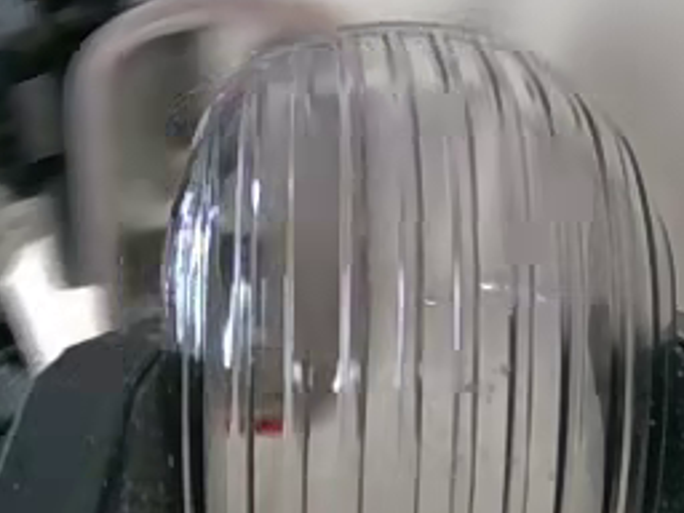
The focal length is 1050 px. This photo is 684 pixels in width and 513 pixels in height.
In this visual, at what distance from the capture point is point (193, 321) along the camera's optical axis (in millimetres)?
84

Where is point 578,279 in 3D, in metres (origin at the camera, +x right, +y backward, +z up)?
(0.018, -0.083, -0.002)

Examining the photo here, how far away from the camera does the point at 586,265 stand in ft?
0.274

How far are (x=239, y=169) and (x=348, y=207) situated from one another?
10 millimetres

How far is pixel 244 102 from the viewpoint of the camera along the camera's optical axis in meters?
0.091

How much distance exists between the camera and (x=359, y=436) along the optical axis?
80 mm

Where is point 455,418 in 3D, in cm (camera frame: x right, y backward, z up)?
(0.9, -8.0, -1.2)

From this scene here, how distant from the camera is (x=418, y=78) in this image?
0.295 feet

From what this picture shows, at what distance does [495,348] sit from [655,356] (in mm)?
14

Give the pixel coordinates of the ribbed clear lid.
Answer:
(418, 423)

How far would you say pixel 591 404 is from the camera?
0.269 ft

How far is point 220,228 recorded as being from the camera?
0.278 ft

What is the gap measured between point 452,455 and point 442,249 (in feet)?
0.052

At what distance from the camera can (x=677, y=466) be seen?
8.5 cm
